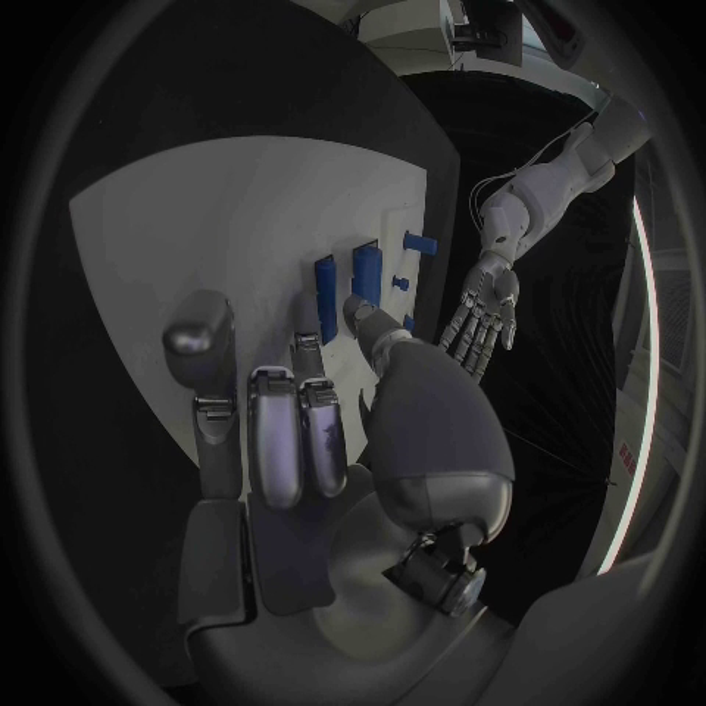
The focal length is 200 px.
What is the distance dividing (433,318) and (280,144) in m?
0.581

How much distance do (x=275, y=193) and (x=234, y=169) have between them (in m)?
0.028

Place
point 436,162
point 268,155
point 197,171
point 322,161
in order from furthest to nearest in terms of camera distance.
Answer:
point 436,162
point 322,161
point 268,155
point 197,171

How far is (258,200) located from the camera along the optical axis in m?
0.093

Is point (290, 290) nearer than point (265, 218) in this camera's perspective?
No

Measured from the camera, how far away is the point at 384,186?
0.186 meters

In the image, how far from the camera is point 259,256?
0.105 metres

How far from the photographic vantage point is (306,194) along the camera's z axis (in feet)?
0.387

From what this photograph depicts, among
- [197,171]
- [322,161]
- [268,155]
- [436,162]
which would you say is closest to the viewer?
[197,171]

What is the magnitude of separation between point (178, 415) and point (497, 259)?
1.550ft

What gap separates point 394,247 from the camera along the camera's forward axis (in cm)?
23.0

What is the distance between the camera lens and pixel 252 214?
0.305ft

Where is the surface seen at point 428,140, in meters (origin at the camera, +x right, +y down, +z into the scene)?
(0.139, -0.296, 0.251)

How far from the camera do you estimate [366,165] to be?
0.511 ft

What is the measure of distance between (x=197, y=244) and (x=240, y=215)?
0.027m

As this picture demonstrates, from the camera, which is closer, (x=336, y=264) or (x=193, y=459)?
(x=193, y=459)

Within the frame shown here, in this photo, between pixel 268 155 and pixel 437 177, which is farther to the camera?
pixel 437 177

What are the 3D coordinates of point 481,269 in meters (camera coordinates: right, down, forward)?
(0.254, -0.127, 0.315)

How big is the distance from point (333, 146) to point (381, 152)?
7.9cm

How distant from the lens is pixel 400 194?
0.715ft

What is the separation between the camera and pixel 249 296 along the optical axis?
0.350 feet

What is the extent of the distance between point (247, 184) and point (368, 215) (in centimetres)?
12.4

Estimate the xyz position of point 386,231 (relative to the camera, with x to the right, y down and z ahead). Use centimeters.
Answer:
(4.3, -11.0, 20.5)
